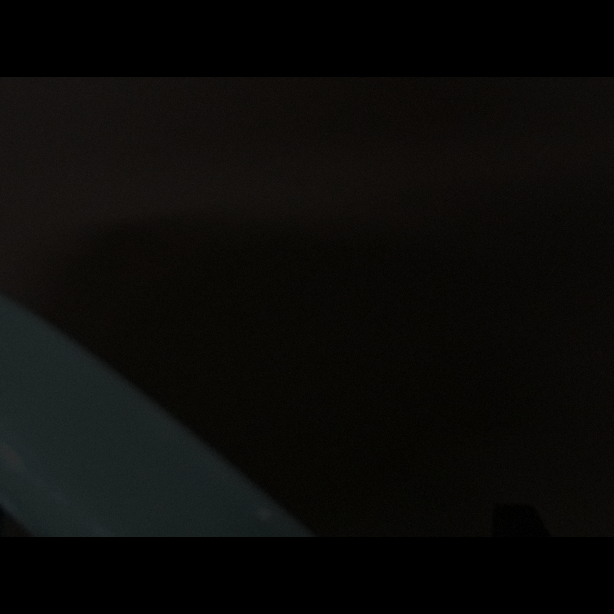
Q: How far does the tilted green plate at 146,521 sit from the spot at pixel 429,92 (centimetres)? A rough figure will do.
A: around 14 cm
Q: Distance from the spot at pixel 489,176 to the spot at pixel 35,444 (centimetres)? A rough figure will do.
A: around 15 cm
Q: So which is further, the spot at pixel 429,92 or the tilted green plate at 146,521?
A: the spot at pixel 429,92
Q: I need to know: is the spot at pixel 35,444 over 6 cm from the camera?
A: yes
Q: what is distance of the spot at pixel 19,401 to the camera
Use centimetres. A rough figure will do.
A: around 12 cm
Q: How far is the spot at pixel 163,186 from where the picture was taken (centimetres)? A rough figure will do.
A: around 22 cm
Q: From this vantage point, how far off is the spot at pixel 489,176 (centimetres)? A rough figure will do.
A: around 22 cm
